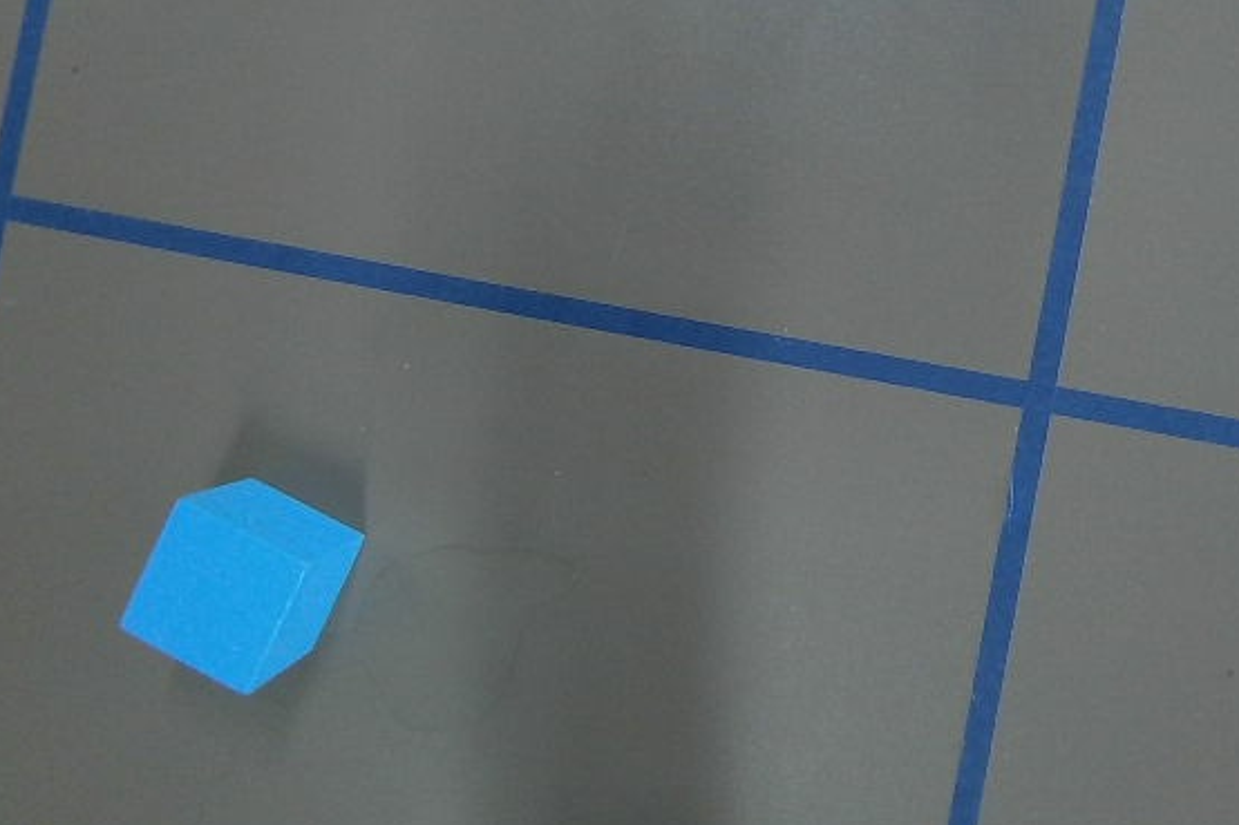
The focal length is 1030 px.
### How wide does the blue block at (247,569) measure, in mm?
64 millimetres

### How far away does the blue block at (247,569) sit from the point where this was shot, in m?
0.336 metres

